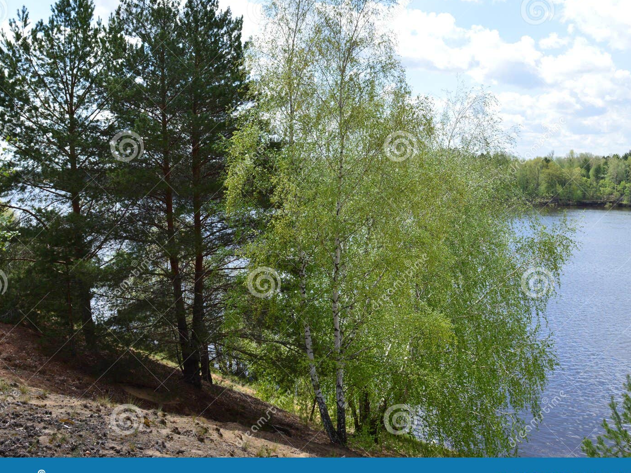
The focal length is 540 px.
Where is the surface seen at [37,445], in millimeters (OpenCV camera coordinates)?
(-3571, 2682, 7179)

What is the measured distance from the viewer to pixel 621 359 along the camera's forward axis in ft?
74.0

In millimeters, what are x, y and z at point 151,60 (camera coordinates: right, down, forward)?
(-4326, -4671, 14463)

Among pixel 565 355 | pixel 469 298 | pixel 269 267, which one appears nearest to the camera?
pixel 269 267

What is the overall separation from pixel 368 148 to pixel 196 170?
18.1 feet

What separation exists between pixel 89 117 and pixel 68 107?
623 millimetres

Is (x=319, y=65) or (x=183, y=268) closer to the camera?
(x=319, y=65)

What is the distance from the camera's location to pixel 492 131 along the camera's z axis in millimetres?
18879

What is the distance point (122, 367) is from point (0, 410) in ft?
19.4

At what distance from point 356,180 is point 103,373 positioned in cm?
798

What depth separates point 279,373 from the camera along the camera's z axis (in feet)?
44.6

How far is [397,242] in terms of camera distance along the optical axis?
11759mm

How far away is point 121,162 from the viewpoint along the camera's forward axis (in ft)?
47.4

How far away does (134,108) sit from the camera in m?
14.5

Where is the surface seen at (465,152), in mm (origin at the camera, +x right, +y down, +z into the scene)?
(5163, -2878, 18477)

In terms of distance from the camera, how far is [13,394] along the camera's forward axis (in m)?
9.55

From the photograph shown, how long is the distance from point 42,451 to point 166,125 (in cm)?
955

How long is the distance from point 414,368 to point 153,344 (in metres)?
6.83

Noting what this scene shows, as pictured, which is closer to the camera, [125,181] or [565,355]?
[125,181]

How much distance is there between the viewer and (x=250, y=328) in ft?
42.9

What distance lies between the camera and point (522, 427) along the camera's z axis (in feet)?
48.5

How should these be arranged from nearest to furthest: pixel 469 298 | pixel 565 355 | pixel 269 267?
1. pixel 269 267
2. pixel 469 298
3. pixel 565 355
